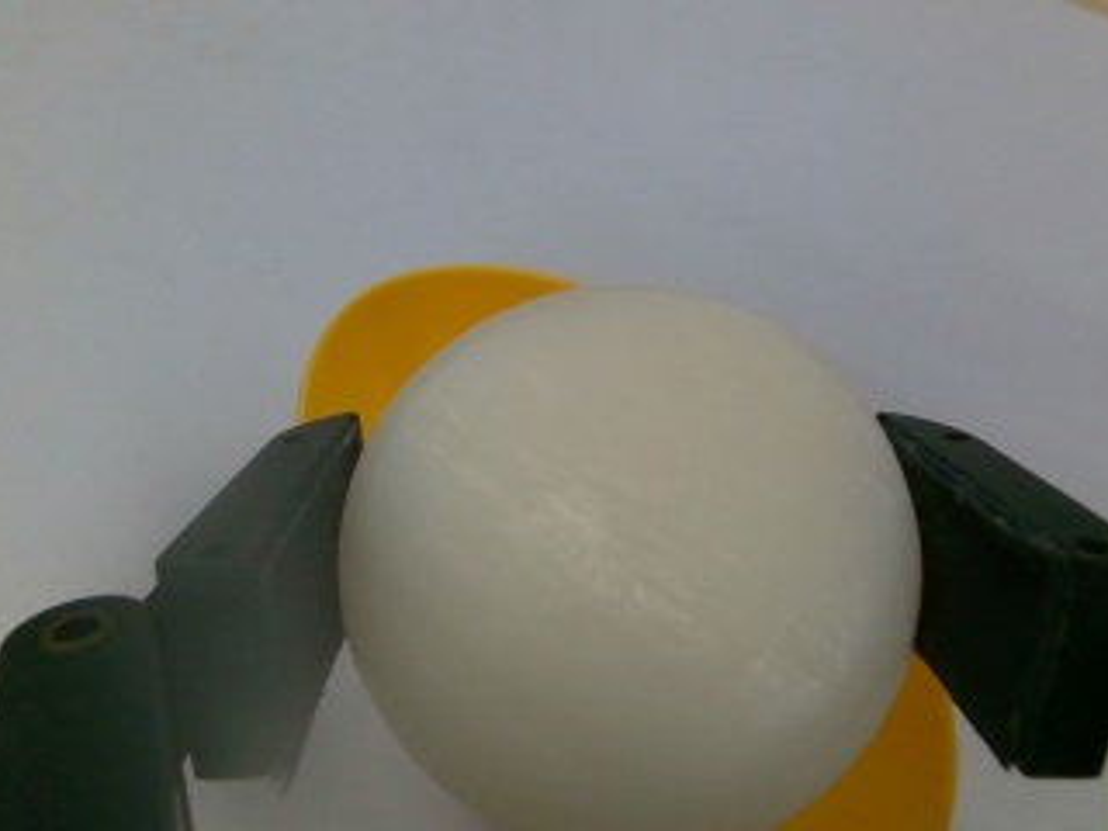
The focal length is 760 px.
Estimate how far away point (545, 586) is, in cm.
7.1
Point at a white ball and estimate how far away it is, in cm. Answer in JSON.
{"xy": [628, 531], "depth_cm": 7.2}
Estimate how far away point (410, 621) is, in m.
0.07
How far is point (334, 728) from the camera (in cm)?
16.5
